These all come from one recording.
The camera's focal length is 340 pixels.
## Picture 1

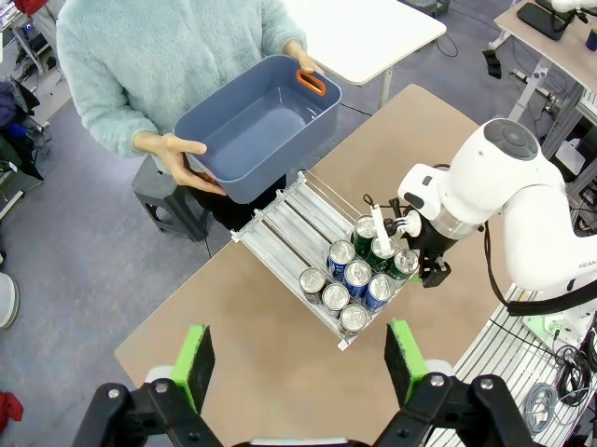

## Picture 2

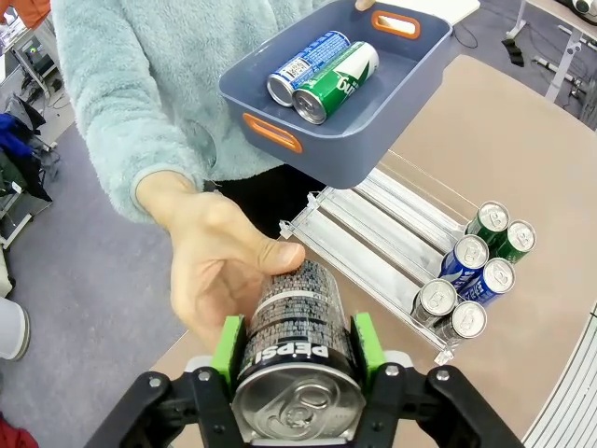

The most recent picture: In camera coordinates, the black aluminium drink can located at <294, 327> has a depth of 11.9 cm.
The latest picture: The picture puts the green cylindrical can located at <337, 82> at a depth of 38.2 cm.
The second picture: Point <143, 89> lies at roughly 36.5 cm from the camera.
